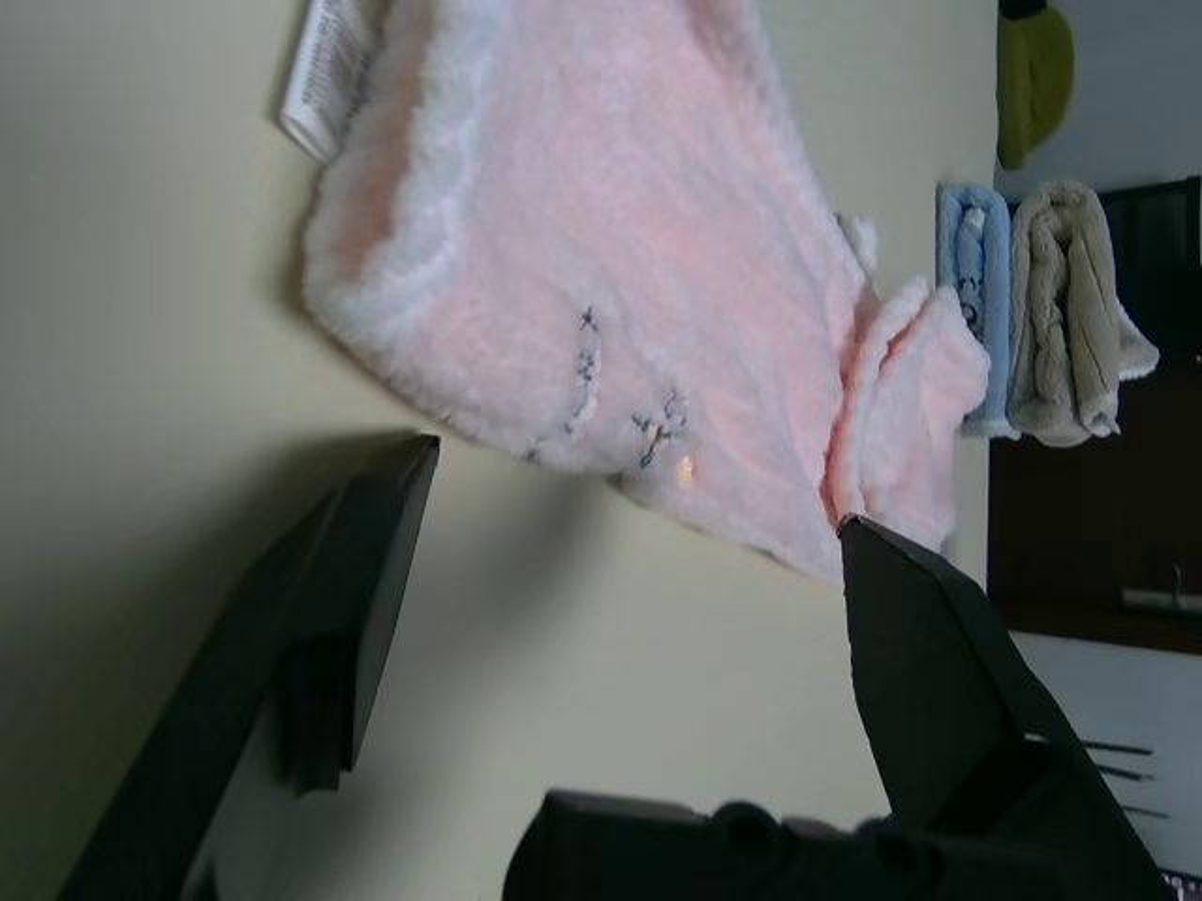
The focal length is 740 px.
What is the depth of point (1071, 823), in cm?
7.7
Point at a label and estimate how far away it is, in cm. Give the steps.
Location: (323, 72)
Edge pixels: (291, 64), (363, 84)
Size in pixels = √((363 - 291)² + (84 - 64)²) = 75 px
Actual size ≈ 1.2 cm
Depth = focal length · actual size / size in pixels = 740 · 1.2 / 75 = 11.8 cm
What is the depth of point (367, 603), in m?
0.086
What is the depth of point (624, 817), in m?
0.062
